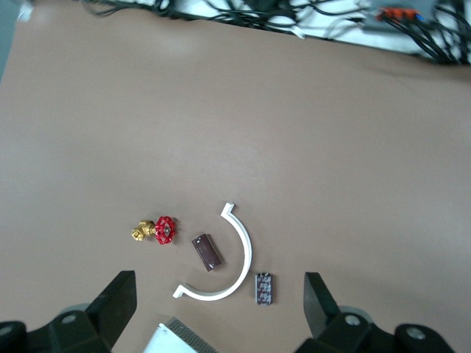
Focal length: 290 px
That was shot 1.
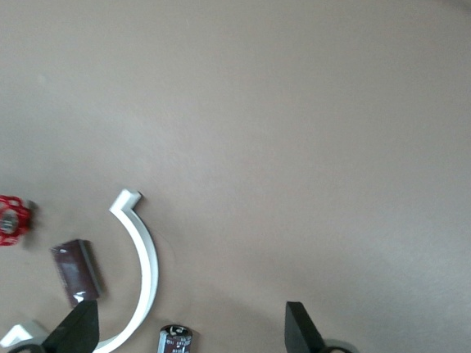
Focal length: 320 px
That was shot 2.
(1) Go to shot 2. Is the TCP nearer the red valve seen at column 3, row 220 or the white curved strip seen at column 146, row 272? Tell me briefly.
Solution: The white curved strip.
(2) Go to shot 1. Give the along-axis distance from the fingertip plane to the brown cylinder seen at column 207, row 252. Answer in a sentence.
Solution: That'd be 330 mm.
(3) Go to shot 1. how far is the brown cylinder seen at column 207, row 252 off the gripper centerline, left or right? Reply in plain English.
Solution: Roughly 43 mm left for the brown cylinder seen at column 207, row 252.
